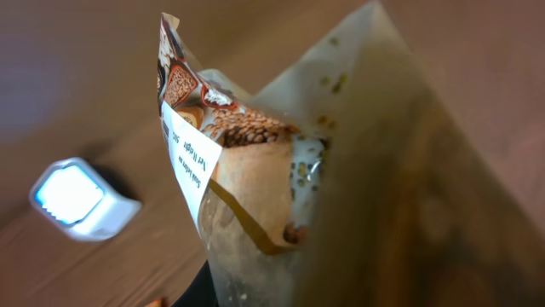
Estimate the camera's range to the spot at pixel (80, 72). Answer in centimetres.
38.7 centimetres
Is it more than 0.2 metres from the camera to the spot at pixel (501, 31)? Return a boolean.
true
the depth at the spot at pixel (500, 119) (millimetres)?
336 millimetres
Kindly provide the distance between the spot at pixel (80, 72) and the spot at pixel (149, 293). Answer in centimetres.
35.0 centimetres
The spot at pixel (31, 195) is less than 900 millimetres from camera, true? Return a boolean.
true
